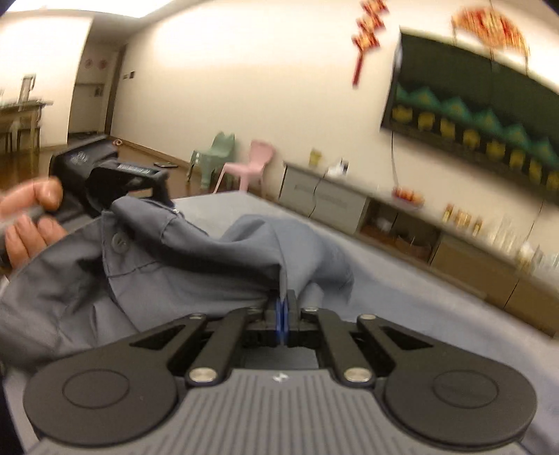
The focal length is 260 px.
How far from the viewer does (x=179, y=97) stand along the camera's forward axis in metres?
2.857

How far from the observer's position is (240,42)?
2.187 meters

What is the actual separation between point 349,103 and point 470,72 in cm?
99.0

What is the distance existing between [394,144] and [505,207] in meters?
0.930

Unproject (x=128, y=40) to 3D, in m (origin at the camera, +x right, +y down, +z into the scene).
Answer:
(-3.071, -4.025, 3.442)

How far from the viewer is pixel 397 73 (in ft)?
4.667

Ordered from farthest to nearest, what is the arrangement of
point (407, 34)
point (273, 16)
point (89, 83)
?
point (89, 83), point (273, 16), point (407, 34)

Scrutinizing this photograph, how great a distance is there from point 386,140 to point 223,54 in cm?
204.9

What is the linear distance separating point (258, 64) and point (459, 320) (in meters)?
2.623

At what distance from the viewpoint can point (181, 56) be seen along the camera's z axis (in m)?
2.715

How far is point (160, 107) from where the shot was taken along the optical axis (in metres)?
3.156

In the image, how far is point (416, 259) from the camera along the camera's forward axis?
1.428 metres

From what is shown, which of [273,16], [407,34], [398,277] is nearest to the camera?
[398,277]

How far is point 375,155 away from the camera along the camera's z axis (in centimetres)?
177.4

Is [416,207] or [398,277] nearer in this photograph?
[398,277]

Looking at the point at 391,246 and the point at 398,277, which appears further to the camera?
the point at 391,246

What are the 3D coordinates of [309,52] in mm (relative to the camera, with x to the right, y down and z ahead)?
(251, -1635, 1853)

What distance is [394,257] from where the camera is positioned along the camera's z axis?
1.486 m

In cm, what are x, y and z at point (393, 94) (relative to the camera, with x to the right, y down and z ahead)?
(78.0, -100.7, 149.1)

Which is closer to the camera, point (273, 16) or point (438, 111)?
point (438, 111)

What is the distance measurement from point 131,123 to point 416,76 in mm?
4369

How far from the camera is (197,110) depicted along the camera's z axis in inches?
106.47

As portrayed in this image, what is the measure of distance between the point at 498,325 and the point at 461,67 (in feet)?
5.544
